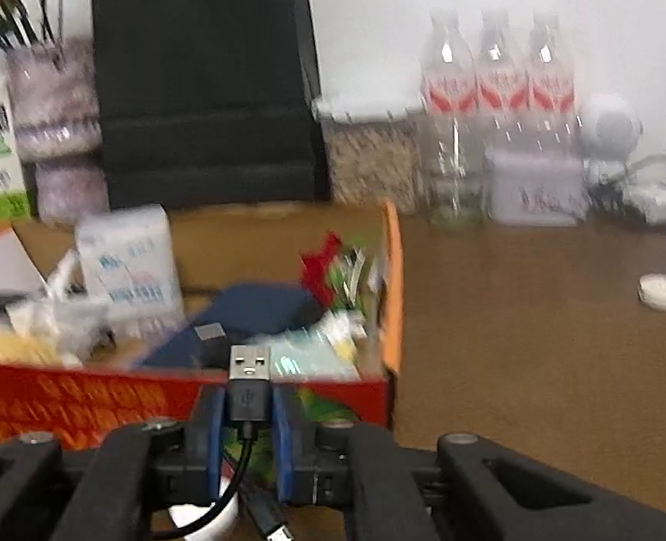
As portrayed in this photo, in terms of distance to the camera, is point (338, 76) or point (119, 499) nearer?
point (119, 499)

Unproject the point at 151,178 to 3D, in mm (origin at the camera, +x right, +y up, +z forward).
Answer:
(-214, 110, 648)

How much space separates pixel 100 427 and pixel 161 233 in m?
0.172

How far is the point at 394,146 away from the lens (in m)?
0.609

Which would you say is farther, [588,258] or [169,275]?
[588,258]

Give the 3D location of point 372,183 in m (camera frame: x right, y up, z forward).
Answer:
(0.044, 0.096, 0.628)

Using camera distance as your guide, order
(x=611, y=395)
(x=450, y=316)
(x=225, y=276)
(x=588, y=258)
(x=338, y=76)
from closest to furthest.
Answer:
1. (x=611, y=395)
2. (x=450, y=316)
3. (x=225, y=276)
4. (x=588, y=258)
5. (x=338, y=76)

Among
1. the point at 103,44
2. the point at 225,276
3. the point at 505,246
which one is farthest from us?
the point at 103,44

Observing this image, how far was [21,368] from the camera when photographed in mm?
220

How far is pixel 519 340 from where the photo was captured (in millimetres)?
367

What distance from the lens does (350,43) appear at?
675 millimetres

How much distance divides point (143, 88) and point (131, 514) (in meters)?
0.632

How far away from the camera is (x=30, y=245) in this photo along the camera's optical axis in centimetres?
45.6

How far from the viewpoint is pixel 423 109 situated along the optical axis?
60.5 cm

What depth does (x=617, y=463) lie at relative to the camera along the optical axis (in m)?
0.246

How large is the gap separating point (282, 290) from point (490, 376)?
14.1 cm

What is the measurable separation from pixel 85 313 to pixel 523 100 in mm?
535

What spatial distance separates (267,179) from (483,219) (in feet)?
0.797

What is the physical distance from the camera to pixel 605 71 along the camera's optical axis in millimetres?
644

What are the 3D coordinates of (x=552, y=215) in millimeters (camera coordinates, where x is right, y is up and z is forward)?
(239, 58, 584)

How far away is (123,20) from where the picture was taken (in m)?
0.589

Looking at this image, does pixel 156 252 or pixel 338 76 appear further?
pixel 338 76

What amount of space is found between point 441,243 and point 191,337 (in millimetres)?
301
